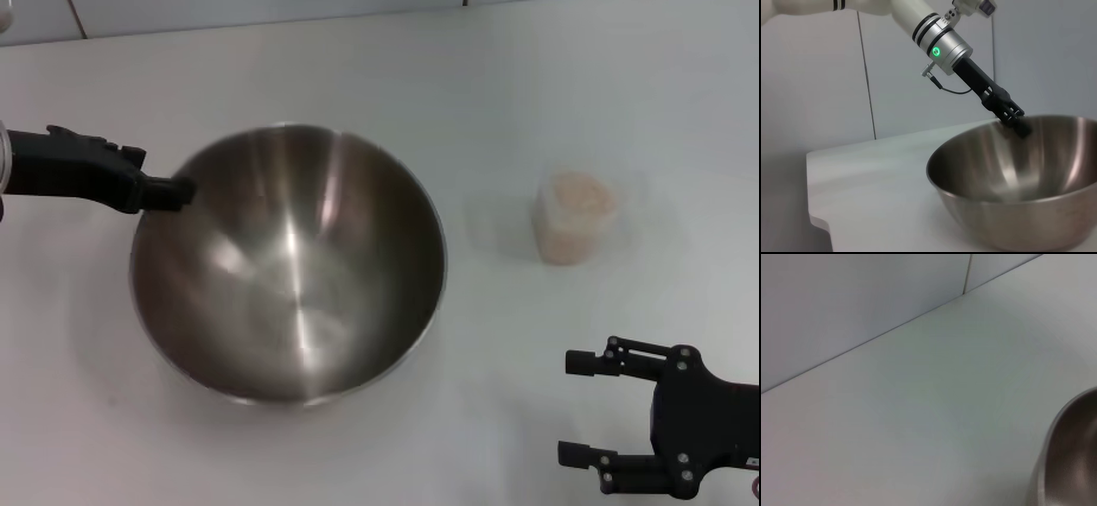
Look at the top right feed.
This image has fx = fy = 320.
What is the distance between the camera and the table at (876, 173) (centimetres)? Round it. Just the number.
62
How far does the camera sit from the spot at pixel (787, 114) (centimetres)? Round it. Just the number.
80
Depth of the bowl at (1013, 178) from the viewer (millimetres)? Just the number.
448
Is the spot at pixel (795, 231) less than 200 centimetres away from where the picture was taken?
Yes.
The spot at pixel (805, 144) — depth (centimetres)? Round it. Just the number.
83
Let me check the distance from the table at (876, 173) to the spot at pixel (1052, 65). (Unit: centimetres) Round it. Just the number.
50
